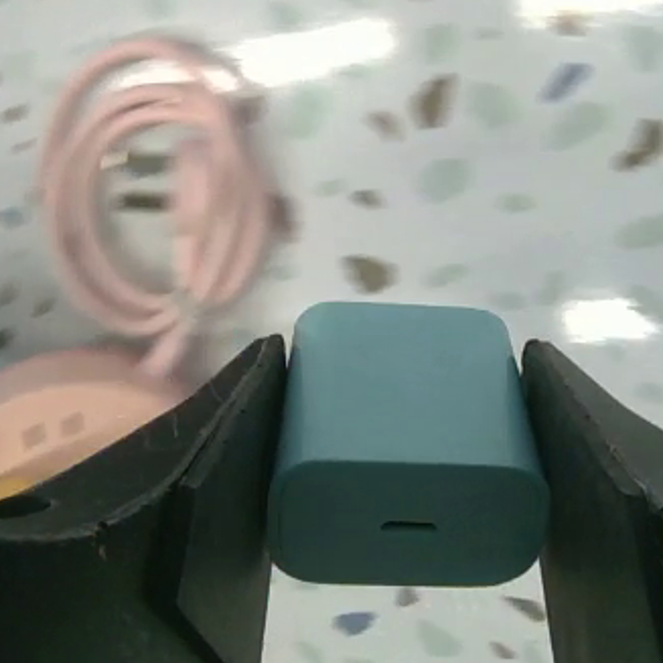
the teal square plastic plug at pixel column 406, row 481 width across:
0.037 m
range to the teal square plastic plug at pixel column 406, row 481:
0.111 m
